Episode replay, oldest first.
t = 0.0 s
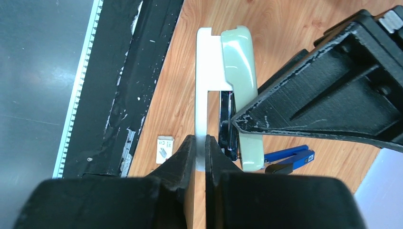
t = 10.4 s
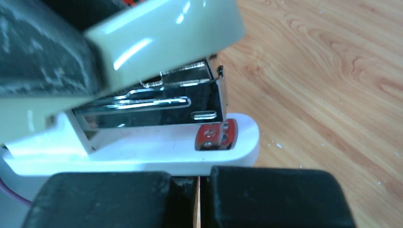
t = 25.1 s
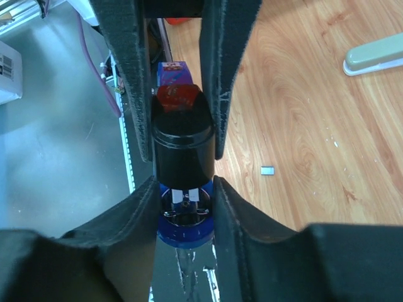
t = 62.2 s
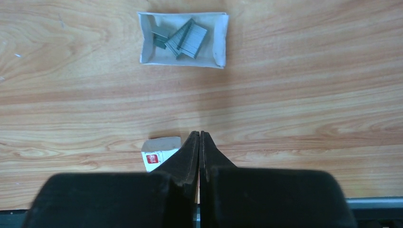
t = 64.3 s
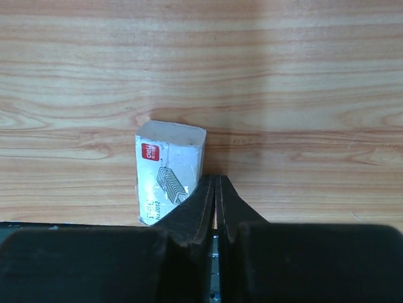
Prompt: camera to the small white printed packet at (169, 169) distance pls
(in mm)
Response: 127 mm

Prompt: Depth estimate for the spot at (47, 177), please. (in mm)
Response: 164 mm

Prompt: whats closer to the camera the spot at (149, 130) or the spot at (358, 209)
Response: the spot at (149, 130)

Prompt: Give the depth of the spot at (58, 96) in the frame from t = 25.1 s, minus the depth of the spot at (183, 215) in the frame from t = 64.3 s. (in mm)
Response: 493 mm

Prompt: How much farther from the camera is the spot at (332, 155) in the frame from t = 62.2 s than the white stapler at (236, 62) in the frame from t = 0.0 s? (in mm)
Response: 34 mm

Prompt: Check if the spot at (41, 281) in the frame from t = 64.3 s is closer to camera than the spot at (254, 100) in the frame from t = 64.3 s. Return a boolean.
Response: true

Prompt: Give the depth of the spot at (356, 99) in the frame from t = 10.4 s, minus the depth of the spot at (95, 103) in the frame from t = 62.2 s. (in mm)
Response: 105 mm

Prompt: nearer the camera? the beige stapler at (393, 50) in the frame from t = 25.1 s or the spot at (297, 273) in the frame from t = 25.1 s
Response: the spot at (297, 273) in the frame from t = 25.1 s

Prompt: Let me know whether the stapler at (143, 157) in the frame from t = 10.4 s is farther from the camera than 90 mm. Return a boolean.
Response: false

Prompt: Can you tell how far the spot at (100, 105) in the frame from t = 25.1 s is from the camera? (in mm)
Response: 542 mm

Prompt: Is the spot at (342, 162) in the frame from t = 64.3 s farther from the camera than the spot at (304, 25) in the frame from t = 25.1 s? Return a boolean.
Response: false

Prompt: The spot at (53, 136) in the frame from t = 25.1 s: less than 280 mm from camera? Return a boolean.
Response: false

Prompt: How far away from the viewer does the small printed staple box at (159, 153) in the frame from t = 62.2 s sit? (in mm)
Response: 156 mm

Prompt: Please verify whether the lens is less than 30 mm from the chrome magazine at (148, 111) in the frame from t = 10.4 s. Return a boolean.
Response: false

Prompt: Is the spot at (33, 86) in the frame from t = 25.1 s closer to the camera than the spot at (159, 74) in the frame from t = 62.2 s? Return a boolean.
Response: false

